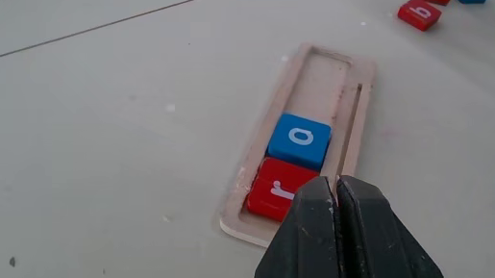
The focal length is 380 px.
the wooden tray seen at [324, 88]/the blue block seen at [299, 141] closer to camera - The blue block
